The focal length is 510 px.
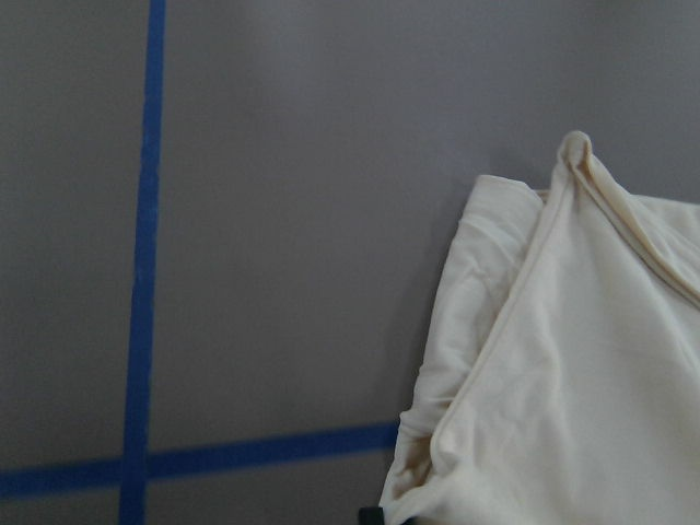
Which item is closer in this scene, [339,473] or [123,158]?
[339,473]

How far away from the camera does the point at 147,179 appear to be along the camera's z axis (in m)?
0.270

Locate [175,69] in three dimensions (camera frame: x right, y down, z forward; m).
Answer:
(-0.106, -0.119, 0.308)

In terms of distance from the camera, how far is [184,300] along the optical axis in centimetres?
24.0

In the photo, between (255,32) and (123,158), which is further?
(255,32)

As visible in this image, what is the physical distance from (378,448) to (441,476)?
28 millimetres

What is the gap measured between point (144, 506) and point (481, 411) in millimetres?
141

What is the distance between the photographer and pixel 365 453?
0.697 ft

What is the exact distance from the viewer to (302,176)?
10.91 inches

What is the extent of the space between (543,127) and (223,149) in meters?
0.188

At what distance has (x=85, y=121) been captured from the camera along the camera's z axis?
28.6 centimetres

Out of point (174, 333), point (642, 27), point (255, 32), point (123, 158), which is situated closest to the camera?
point (174, 333)

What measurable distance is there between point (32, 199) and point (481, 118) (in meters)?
0.252

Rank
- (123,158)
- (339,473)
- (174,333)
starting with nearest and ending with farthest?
(339,473)
(174,333)
(123,158)

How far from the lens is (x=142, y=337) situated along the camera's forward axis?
23.0 cm

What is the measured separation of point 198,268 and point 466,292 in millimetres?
131

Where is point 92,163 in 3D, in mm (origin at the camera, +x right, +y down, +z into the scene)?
(-139, -55, 273)

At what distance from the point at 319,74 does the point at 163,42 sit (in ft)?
0.332

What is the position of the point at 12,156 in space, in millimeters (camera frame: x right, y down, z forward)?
(-181, -58, 272)

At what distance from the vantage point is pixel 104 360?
22.4 centimetres

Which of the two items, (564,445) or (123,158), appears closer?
(564,445)

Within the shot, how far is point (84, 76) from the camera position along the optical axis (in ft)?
0.990

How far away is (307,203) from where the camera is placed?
0.884ft
